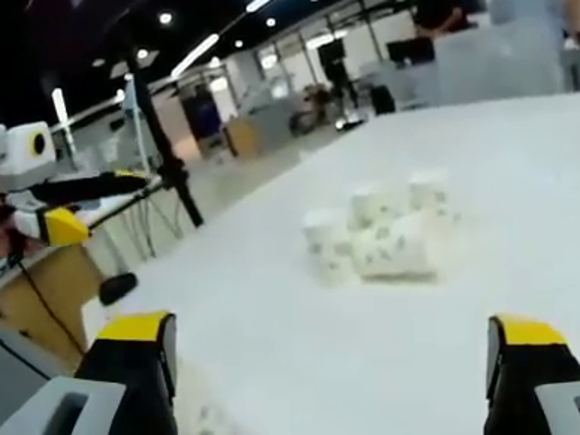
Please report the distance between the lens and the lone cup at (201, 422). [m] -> That's 0.249 meters.
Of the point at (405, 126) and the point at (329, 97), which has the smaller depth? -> The point at (405, 126) is in front.
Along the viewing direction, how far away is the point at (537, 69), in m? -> Somewhere near 0.706 meters.
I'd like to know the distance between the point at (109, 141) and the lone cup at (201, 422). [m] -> Straight line: 6.611 meters.
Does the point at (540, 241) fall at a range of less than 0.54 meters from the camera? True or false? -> true
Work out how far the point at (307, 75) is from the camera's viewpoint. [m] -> About 5.536 meters from the camera.
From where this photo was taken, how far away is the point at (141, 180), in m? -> Depth: 0.353 meters.
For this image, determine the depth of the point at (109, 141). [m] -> Estimated at 5.555 meters.
